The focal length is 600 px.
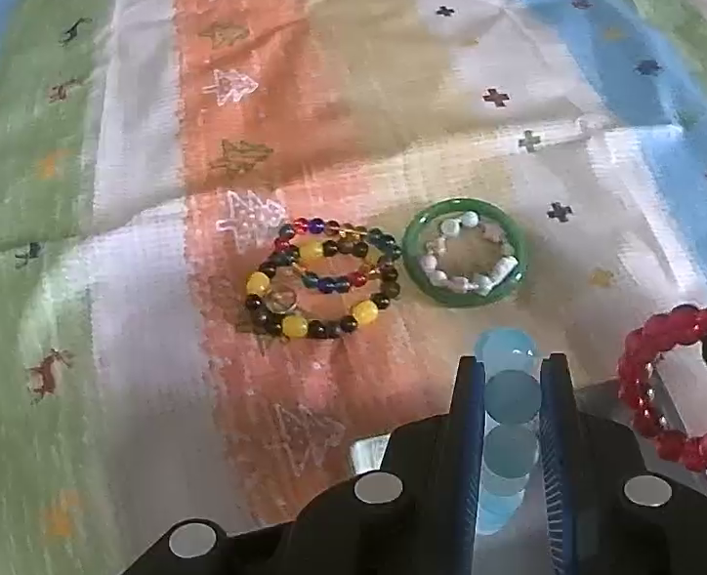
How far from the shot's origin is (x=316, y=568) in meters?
0.07

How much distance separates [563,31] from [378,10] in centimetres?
16.4

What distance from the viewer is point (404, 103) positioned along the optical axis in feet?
1.36

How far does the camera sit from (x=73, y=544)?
0.26m

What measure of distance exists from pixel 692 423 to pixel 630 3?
42.5 centimetres

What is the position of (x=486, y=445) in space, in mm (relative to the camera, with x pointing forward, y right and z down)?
(124, 27, 34)

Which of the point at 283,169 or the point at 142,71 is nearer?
the point at 283,169

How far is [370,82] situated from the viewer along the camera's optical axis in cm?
42.8

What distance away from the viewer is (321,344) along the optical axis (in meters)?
0.33

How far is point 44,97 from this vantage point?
0.43 meters

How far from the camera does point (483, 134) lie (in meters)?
0.39

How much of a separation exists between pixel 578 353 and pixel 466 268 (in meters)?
0.08

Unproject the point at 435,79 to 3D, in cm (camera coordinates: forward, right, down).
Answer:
(42.8, 5.7, -15.5)

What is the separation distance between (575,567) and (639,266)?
0.32m

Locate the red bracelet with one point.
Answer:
(682, 397)

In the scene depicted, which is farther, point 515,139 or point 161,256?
point 515,139

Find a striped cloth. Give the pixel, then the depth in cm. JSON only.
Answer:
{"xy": [325, 56], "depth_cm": 44.5}

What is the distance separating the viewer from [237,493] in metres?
0.28

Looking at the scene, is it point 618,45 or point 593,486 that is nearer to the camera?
point 593,486
